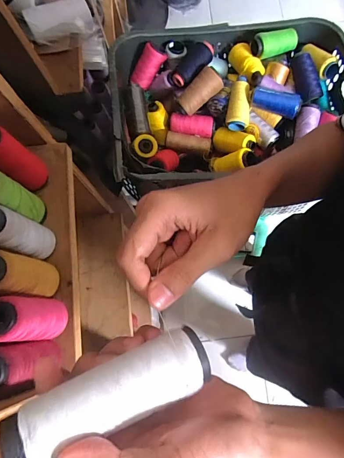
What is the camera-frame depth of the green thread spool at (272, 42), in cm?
78.0
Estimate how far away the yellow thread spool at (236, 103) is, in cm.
74.9
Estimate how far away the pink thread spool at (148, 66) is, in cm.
78.7
